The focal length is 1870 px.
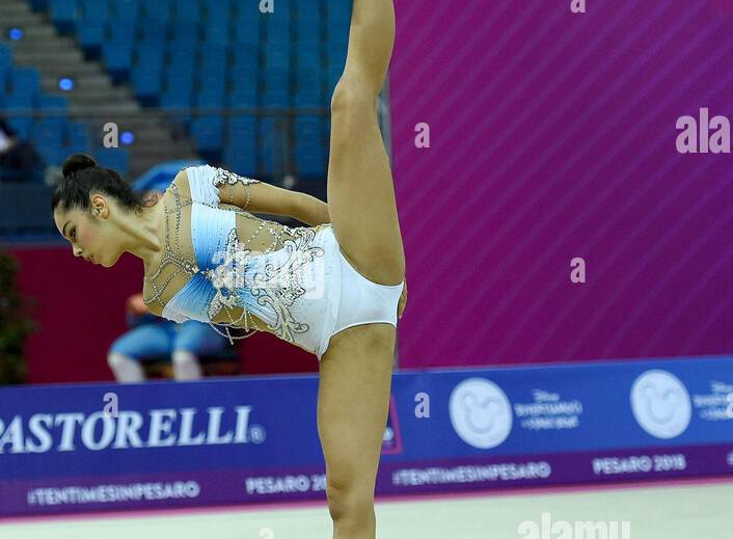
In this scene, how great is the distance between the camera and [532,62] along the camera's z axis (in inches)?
616

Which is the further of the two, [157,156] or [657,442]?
[157,156]

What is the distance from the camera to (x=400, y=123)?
15.7 metres

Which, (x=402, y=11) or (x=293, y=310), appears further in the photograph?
(x=402, y=11)

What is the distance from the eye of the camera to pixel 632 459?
1332 centimetres

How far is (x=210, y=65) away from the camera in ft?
73.3

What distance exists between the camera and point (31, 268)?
18.3 meters

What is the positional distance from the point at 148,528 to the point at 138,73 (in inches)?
464

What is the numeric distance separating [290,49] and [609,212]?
26.5 feet

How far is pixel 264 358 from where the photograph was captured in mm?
19016

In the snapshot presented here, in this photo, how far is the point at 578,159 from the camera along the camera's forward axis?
1562 centimetres

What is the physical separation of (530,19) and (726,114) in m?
1.79

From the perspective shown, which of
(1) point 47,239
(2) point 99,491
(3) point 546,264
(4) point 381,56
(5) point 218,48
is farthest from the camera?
(5) point 218,48

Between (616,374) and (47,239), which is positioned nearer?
(616,374)

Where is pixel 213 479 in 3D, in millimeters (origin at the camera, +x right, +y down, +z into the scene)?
(-1018, 1395, 12368)

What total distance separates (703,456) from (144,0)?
41.1 ft

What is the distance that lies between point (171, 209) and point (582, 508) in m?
6.25

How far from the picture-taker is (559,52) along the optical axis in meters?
15.7

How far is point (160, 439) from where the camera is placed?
484 inches

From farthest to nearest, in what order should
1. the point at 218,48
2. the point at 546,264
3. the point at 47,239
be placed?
the point at 218,48
the point at 47,239
the point at 546,264

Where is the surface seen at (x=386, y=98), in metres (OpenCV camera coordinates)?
(0.16, -1.37, 14.99)

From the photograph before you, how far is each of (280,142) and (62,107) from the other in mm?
3276

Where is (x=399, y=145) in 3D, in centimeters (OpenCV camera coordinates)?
(27, -103, 1560)
